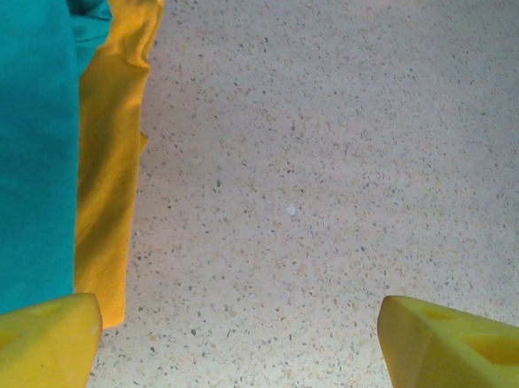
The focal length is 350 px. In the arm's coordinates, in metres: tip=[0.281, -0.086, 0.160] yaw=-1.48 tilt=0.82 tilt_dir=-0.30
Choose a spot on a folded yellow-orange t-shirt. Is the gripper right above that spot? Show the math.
Folded yellow-orange t-shirt: pixel (109, 196)
Going straight down, the gripper lands at: (153, 294)
Offset right in the picture: about -0.034 m
Offset up in the picture: about 0.052 m
Picture right, in the arm's axes = (cos(yaw), sin(yaw)) = (cos(-1.48), sin(-1.48)) = (0.091, -0.996)
Picture up, in the arm's axes = (-sin(yaw), cos(yaw)) = (0.996, 0.091)
Move = offset right * picture right + offset up * picture up = -0.034 * (0.091, -0.996) + 0.052 * (0.996, 0.091) = (0.049, 0.039) m
Goal = tip + move = (0.281, -0.086) + (0.049, 0.039) = (0.330, -0.047) m
Distance to move = sqrt(0.049^2 + 0.039^2) = 0.063 m
Lined up (within 0.02 m)? 0.063 >= 0.02, so no
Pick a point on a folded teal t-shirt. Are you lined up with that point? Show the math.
Folded teal t-shirt: pixel (2, 151)
Going straight down, the gripper lands at: (153, 294)
Offset right in the picture: about -0.079 m
Offset up in the picture: about 0.059 m
Picture right, in the arm's axes = (cos(yaw), sin(yaw)) = (cos(-1.48), sin(-1.48)) = (0.091, -0.996)
Picture up, in the arm's axes = (-sin(yaw), cos(yaw)) = (0.996, 0.091)
Move = offset right * picture right + offset up * picture up = -0.079 * (0.091, -0.996) + 0.059 * (0.996, 0.091) = (0.052, 0.084) m
Goal = tip + move = (0.281, -0.086) + (0.052, 0.084) = (0.333, -0.002) m
Distance to move = sqrt(0.052^2 + 0.084^2) = 0.099 m
Lined up (within 0.02 m)? 0.099 >= 0.02, so no
